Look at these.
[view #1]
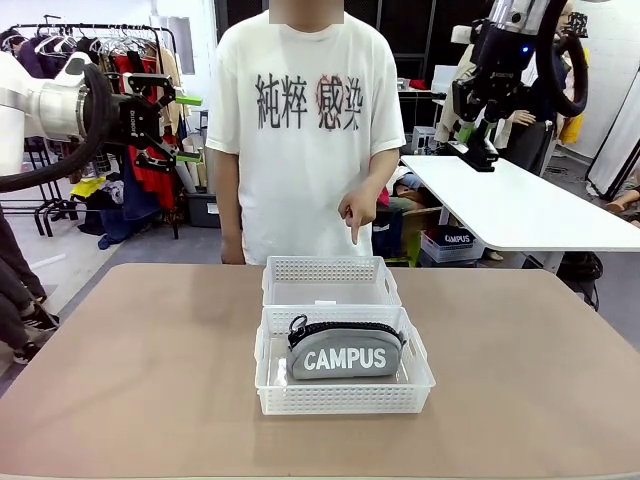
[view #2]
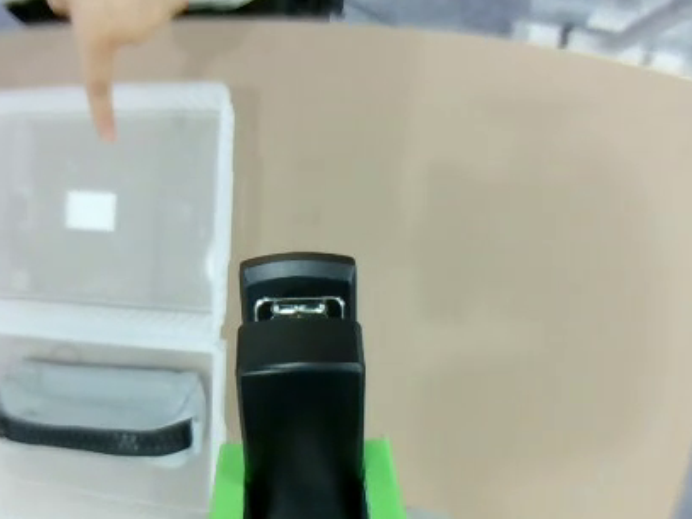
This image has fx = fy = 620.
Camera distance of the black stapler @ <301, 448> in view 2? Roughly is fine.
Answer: 121 millimeters
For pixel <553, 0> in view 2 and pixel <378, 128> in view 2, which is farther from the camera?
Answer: Pixel <553, 0> in view 2
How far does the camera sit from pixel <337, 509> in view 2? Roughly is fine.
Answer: 126 millimeters
